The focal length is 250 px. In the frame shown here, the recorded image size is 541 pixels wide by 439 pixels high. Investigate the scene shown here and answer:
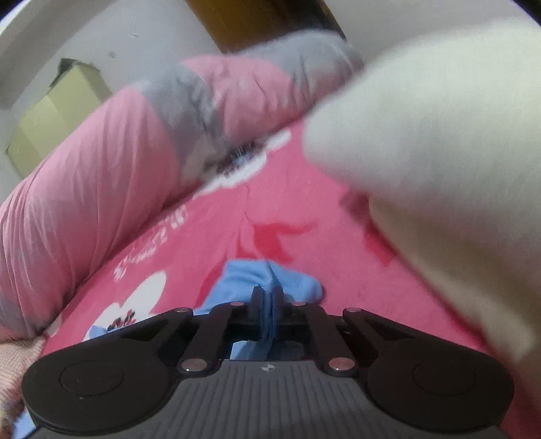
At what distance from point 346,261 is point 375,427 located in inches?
5.34

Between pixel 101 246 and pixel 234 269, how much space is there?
1.324ft

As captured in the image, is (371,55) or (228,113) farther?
(371,55)

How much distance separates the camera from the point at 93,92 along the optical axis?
136.3 cm

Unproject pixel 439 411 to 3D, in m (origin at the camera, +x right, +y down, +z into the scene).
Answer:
(0.038, 0.040, 0.036)

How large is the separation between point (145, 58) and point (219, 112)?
2002 millimetres

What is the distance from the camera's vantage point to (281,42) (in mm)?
501

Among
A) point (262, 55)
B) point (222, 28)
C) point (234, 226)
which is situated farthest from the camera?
point (222, 28)

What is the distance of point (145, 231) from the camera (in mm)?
464

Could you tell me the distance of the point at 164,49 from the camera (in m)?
1.641

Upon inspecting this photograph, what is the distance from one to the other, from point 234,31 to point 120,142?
5.684 ft

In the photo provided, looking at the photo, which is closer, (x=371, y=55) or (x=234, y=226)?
(x=234, y=226)

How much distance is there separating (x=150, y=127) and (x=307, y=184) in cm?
31.6

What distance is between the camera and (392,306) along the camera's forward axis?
12.5 cm

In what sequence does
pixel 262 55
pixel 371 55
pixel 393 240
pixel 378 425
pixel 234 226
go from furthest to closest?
pixel 371 55
pixel 262 55
pixel 234 226
pixel 393 240
pixel 378 425

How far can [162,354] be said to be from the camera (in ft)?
0.213

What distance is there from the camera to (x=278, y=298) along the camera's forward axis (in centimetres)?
11.5

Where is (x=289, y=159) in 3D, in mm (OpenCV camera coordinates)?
(29, -106, 359)

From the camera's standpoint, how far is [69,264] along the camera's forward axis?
0.415 meters

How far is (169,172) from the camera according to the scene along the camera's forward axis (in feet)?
1.474

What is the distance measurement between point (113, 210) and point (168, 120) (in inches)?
7.79

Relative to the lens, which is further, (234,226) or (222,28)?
(222,28)

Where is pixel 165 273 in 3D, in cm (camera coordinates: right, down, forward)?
(-13.0, 5.1, 29.9)
